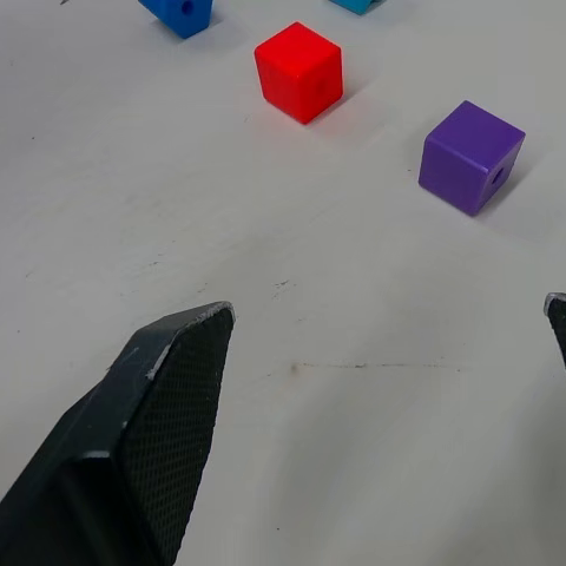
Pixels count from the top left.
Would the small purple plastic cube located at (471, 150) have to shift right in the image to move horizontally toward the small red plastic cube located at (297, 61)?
No
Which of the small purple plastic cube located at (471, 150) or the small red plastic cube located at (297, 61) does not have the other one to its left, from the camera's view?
The small red plastic cube
